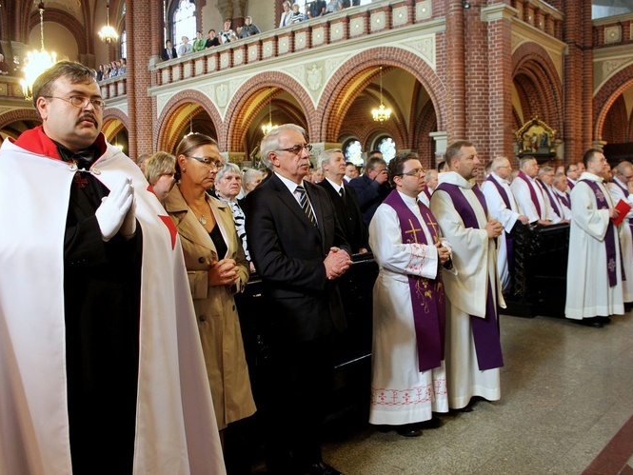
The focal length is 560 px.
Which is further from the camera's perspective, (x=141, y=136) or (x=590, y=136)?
(x=141, y=136)

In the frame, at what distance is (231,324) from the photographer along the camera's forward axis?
279 cm

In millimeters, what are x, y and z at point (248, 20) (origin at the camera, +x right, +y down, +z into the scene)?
(-2061, -6623, 17027)

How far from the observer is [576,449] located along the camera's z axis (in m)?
3.39

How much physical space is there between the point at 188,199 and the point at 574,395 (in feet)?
10.9

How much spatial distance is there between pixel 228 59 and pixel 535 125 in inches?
327

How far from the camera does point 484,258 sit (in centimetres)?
409

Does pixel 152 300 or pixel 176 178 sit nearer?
pixel 152 300

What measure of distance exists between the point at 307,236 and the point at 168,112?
15610 mm

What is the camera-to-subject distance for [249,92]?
15.0 meters

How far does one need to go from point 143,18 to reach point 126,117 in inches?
127

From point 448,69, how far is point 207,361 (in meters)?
9.74

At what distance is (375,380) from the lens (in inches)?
147

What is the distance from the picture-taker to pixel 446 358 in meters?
4.12

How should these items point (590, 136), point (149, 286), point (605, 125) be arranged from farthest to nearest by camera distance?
1. point (605, 125)
2. point (590, 136)
3. point (149, 286)

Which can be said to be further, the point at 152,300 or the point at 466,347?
the point at 466,347

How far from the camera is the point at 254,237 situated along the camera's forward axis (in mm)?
2834

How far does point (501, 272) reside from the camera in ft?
25.8

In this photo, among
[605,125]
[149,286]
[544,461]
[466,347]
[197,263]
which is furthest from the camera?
[605,125]

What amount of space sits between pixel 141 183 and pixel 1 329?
0.74 metres

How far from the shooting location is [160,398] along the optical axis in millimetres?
2098

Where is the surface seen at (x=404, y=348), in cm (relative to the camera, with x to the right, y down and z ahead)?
(58, 74, 369)

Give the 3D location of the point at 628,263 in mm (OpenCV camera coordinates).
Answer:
(4161, 342, 7373)
